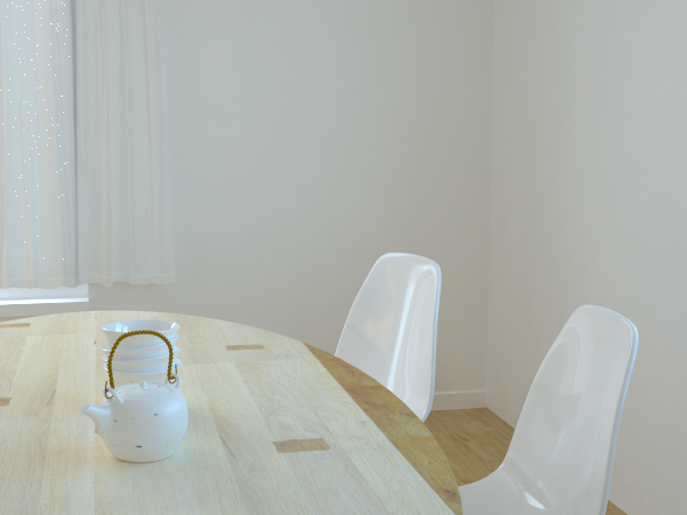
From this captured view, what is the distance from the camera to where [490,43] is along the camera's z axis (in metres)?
4.37

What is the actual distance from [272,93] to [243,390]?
2281 millimetres

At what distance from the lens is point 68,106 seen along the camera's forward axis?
3.90 m

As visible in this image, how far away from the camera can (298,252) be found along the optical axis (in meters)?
4.30

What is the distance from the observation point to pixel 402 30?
4278 millimetres

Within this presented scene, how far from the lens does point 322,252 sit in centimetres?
433

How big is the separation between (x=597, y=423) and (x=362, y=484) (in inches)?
25.3

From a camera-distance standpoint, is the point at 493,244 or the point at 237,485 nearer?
the point at 237,485

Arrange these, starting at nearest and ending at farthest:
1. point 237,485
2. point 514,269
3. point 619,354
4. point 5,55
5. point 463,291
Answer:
point 237,485
point 619,354
point 5,55
point 514,269
point 463,291

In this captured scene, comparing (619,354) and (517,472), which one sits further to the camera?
(517,472)

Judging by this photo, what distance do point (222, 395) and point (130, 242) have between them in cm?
210

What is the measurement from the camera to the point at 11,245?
3.91 metres

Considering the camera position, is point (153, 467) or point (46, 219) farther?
point (46, 219)

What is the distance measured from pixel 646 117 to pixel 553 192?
0.70 m

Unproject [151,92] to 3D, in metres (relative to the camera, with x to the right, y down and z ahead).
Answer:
(-0.75, -0.65, 4.00)

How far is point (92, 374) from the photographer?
87.7 inches

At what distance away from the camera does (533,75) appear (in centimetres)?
399

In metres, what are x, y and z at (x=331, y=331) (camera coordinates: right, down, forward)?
(-0.05, 0.31, 4.39)

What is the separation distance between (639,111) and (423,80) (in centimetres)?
127

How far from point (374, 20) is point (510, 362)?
4.99 feet

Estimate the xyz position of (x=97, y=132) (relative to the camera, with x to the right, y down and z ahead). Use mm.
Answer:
(-959, -489, 3974)

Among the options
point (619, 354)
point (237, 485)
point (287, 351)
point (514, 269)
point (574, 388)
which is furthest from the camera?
point (514, 269)

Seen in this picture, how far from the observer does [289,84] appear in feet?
13.8
